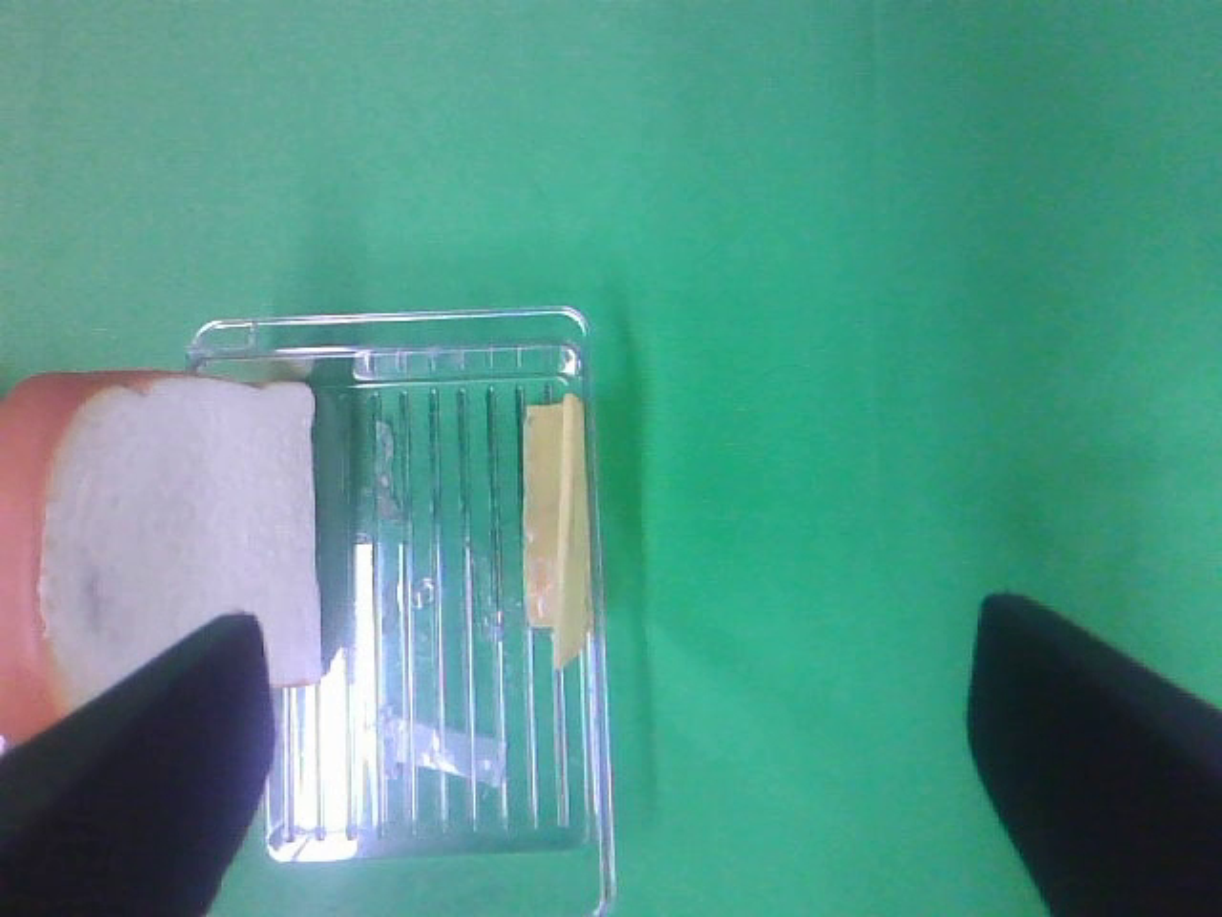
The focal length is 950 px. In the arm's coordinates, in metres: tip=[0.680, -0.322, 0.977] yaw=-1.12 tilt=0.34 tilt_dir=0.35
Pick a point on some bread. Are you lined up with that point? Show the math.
Bread: at (170, 526)
Where the gripper would land: (574, 496)
Offset right in the image ≈ -0.111 m
Offset up in the image ≈ -0.001 m
Image right, in the arm's axes = (cos(yaw), sin(yaw)) = (cos(-1.12), sin(-1.12)) = (0.436, -0.900)
Image up, in the arm's axes = (-sin(yaw), cos(yaw)) = (0.900, 0.436)
Move = offset right * image right + offset up * image up = -0.111 * (0.436, -0.900) + (-0.001) * (0.900, 0.436) = (-0.049, 0.099) m
Target = tip + move = (0.680, -0.322) + (-0.049, 0.099) = (0.631, -0.223) m
Distance to move = sqrt((-0.049)^2 + 0.099^2) = 0.110 m
Lined up (within 0.02 m)? 0.110 >= 0.02, so no
